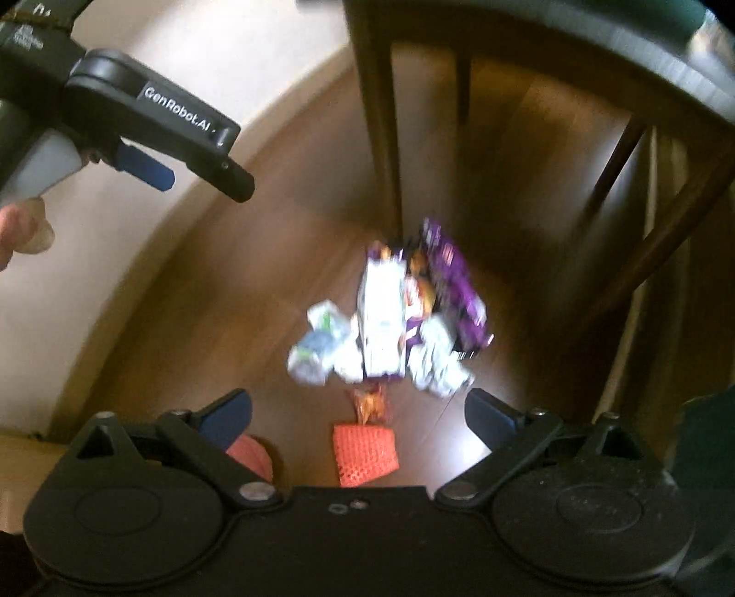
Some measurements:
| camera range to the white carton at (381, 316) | 50.8 centimeters |
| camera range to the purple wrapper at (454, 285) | 47.3 centimeters |
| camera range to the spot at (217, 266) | 67.0 centimeters |
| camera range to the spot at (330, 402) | 53.2 centimeters |
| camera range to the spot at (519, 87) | 72.2 centimeters |
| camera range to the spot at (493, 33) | 16.7 centimeters |
